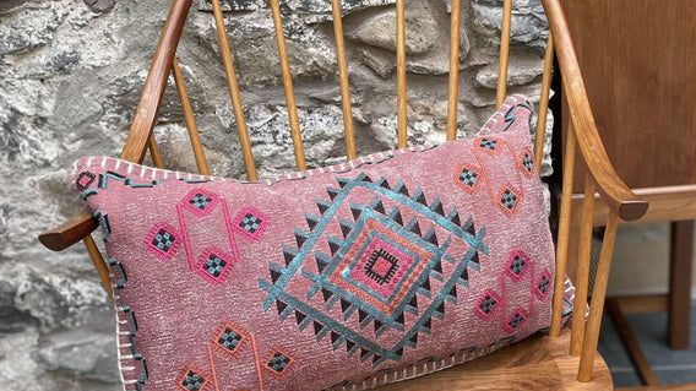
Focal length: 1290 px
(1) The pink embroidered cushion cover is less than 10 feet from camera, true?
(A) No
(B) Yes
Solution: B
(2) Could you tell me how far apart the pink embroidered cushion cover located at (315, 277) and the dark wooden side table located at (681, 85) really are?
(A) 1.5 feet
(B) 2.5 feet
Solution: B
(3) Let me know the depth of pixel (257, 375).
(A) 18.4 feet
(B) 34.8 feet
(C) 9.8 feet
(D) 5.2 feet
Solution: D
(4) From where this photo was taken, how far away is pixel (104, 376)?
(A) 11.9 feet
(B) 2.5 feet
(C) 4.2 feet
(D) 7.1 feet
Solution: D
(5) Length of the straight line joining pixel (104, 376) and pixel (257, 375)?
(A) 2.2 feet
(B) 4.3 feet
Solution: A
(6) Based on this photo, what's the distance between pixel (364, 63) and pixel (48, 178)?
(A) 1.1 feet
(B) 1.8 feet
(C) 0.5 feet
(D) 0.7 feet
Solution: B
